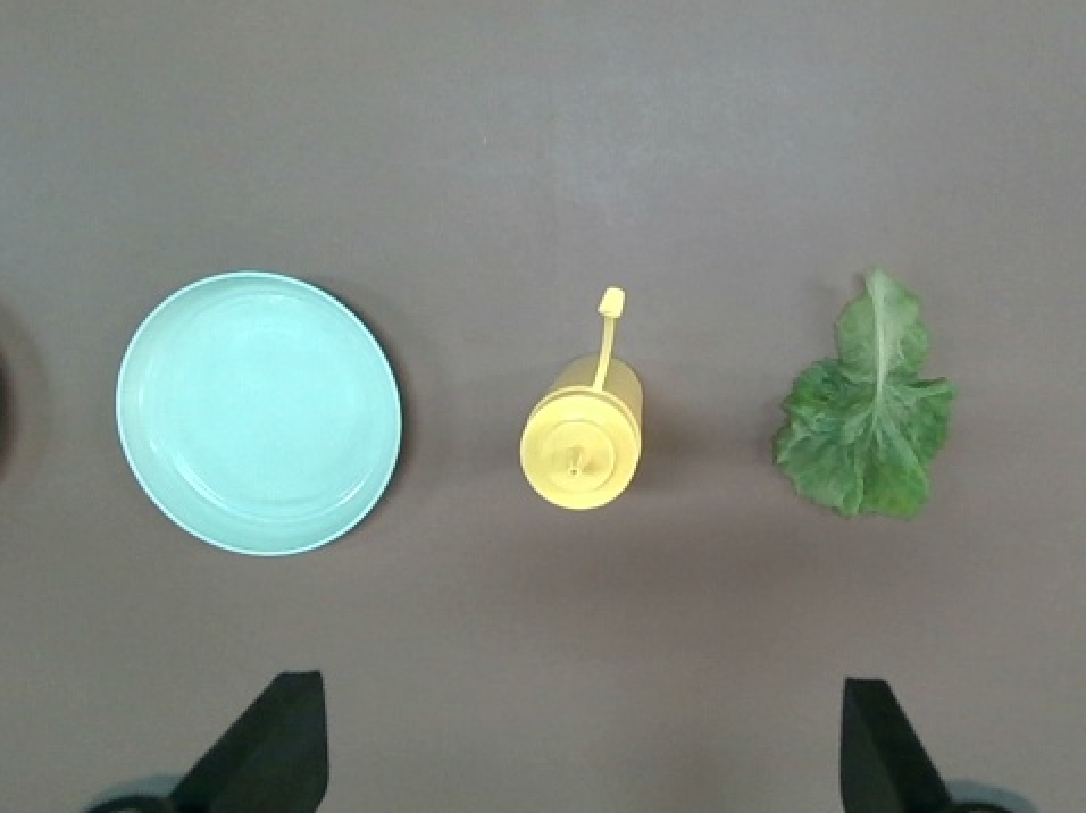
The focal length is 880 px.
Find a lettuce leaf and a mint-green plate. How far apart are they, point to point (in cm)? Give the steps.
Lettuce leaf: at (859, 439), depth ≈ 60.1 cm
Mint-green plate: at (260, 405), depth ≈ 61.7 cm
Offset in the image plane ≈ 41.8 cm
Depth offset = 61.7 − 60.1 = 1.6 cm
Total distance = √(offset in the image plane² + depth offset²) = √(41.8² + 1.6²) = 41.8 cm
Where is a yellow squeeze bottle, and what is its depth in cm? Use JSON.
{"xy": [582, 432], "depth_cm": 44.8}
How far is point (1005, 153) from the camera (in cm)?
58.7
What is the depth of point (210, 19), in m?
0.587
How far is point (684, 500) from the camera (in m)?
0.628
